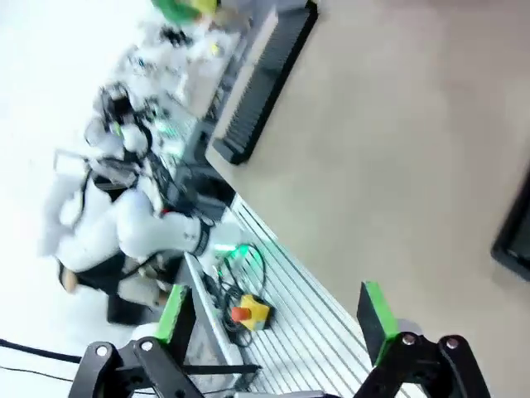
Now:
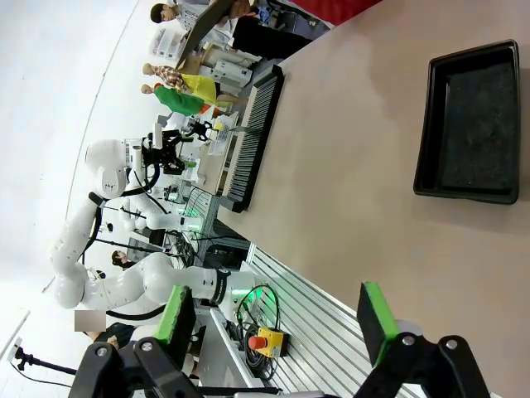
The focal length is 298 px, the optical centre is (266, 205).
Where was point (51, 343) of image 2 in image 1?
[16, 261]
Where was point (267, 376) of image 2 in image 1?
[244, 344]
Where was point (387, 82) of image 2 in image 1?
[476, 82]
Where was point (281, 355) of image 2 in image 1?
[264, 328]
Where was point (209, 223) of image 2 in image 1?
[190, 149]
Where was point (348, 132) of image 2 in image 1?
[408, 121]
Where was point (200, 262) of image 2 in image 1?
[176, 190]
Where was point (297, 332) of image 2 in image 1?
[284, 309]
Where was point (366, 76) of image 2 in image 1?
[445, 60]
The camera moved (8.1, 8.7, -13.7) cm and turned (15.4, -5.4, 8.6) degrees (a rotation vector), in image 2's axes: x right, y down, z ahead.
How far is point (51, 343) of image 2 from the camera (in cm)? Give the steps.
Match in image 1: (16, 261)
Lens distortion: too large to triangulate
Estimated depth ≈ 262.7 cm
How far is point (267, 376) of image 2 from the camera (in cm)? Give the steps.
Match in image 1: (244, 344)
Lens distortion: too large to triangulate
Estimated depth ≈ 83.9 cm
